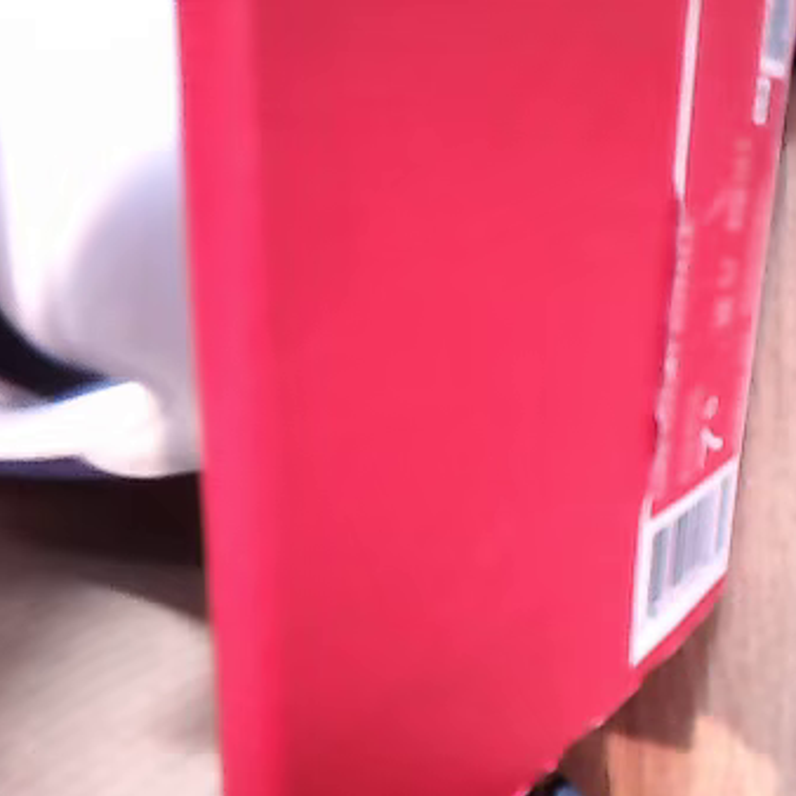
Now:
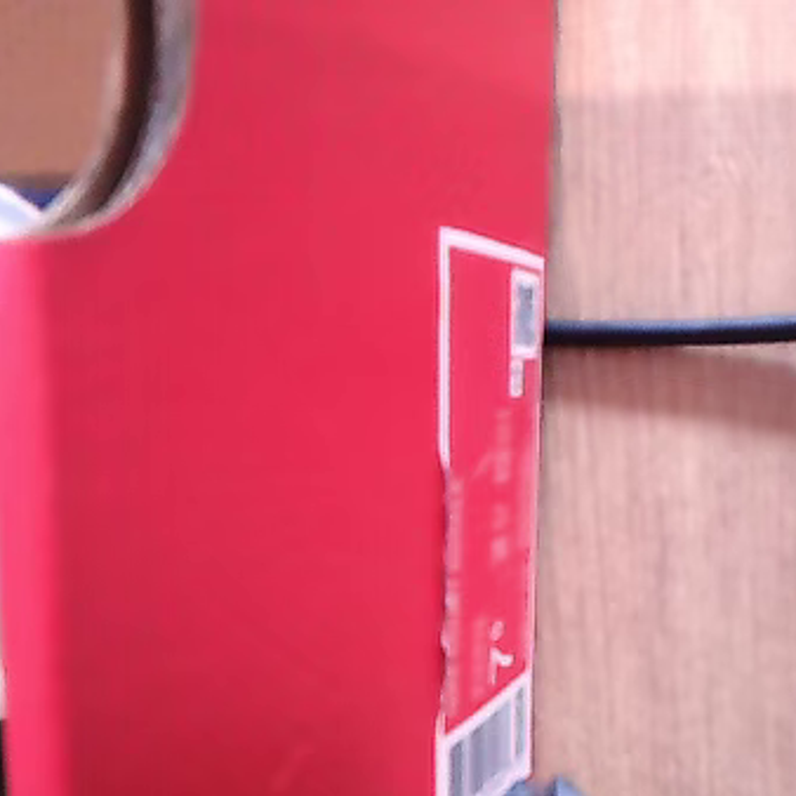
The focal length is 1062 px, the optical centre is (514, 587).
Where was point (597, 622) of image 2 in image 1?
out of view
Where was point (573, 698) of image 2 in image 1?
[792, 462]
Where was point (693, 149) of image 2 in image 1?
out of view
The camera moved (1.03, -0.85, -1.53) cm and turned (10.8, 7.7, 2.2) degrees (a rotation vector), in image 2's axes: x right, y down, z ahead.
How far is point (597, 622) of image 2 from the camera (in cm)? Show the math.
Same point in image 1: out of view, so can't triangulate
Depth ≈ 18.6 cm
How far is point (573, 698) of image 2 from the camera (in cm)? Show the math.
Same point in image 1: (792, 462)
Lens distortion: small
With the camera's turn undone = (792, 462) rotated by (-10.8, -7.7, -2.2) degrees = (641, 656)
Shift in x = 641 − 573 = 68 px
Pixels from centre = 641 − 514 = 127 px
Depth = (focal length × move right − pixels from centre × move ahead) ÷ shift = (1062 × 1.03 − 127 × (-1.53)) ÷ 68 = (1093.86 − (-194.31)) ÷ 68 = 1288.17 ÷ 68 = 18.9 cm
